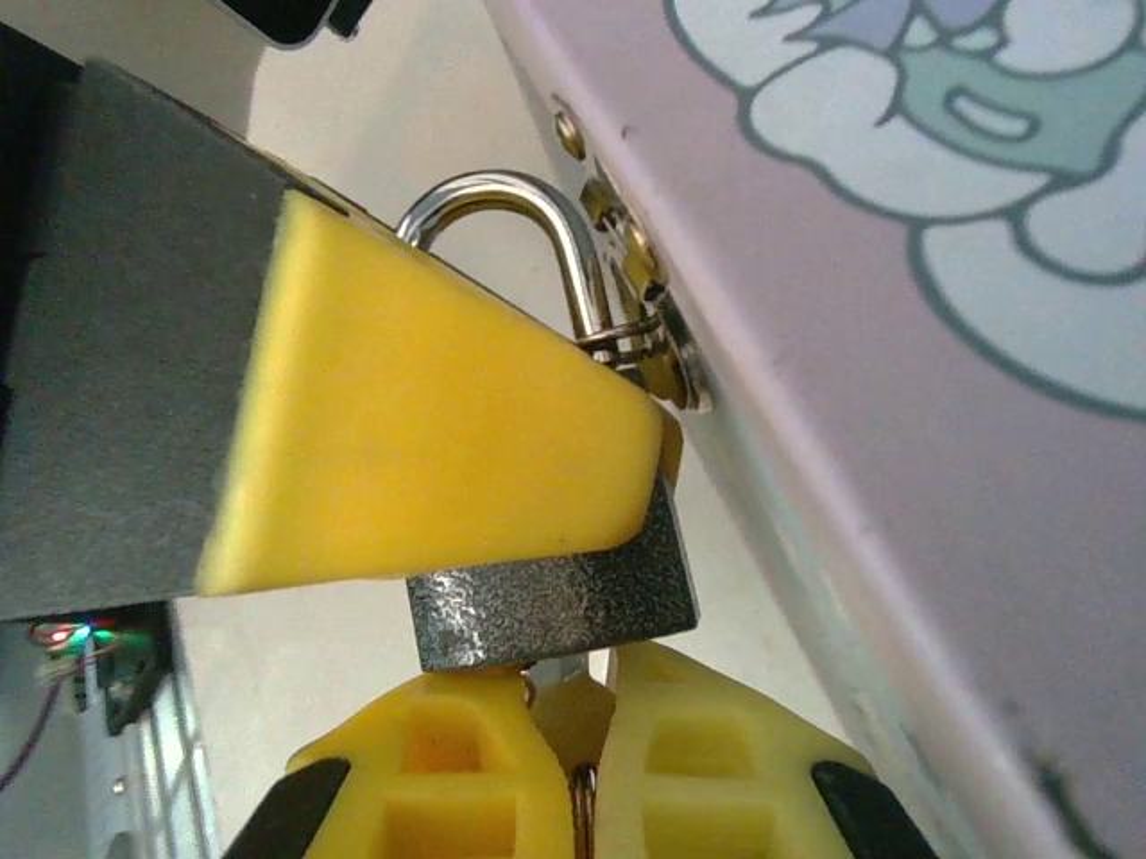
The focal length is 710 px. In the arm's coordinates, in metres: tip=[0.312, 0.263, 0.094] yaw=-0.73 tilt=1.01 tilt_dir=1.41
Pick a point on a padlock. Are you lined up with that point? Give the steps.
Padlock: at (547, 609)
Going straight down, the gripper lands at: (579, 680)
Offset right in the picture ≈ 0.009 m, after correcting for the viewing angle (in raw pixels, the point is left of the landing spot)
Offset up in the picture ≈ 0.008 m
Picture right, in the arm's axes = (cos(yaw), sin(yaw)) = (cos(-0.73), sin(-0.73)) = (0.745, -0.667)
Picture up, in the arm's axes = (-sin(yaw), cos(yaw)) = (0.667, 0.745)
Move = offset right · picture right + offset up · picture up = 0.009 · (0.745, -0.667) + 0.008 · (0.667, 0.745) = (0.012, 0.000) m
Target = tip + move = (0.312, 0.263) + (0.012, 0.000) = (0.324, 0.263) m
Length of the move = √(0.012² + 0.000²) = 0.012 m
Lined up (within 0.02 m)? 0.012 < 0.02, so yes
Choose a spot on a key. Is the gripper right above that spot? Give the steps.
Key: at (575, 723)
Going straight down, the gripper lands at: (579, 680)
Offset right in the picture ≈ 0.012 m
Offset up in the picture ≈ -0.004 m
Picture right, in the arm's axes = (cos(yaw), sin(yaw)) = (cos(-0.73), sin(-0.73)) = (0.745, -0.667)
Picture up, in the arm's axes = (-sin(yaw), cos(yaw)) = (0.667, 0.745)
Move = offset right · picture right + offset up · picture up = 0.012 · (0.745, -0.667) + (-0.004) · (0.667, 0.745) = (0.006, -0.011) m
Target = tip + move = (0.312, 0.263) + (0.006, -0.011) = (0.318, 0.252) m
Length of the move = √(0.006² + (-0.011)²) = 0.013 m
Lined up (within 0.02 m)? 0.013 < 0.02, so yes
